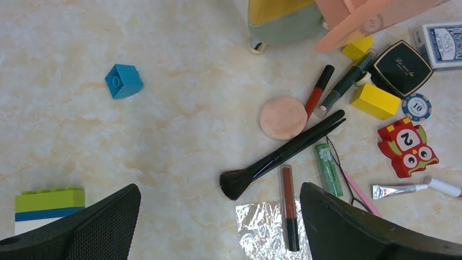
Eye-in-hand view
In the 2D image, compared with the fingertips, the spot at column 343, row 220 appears lower.
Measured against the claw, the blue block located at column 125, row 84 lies left.
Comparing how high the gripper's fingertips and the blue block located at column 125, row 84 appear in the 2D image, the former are lower.
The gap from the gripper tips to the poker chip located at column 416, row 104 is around 14.2 in.
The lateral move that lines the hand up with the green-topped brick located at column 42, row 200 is 7.8 in to the left.
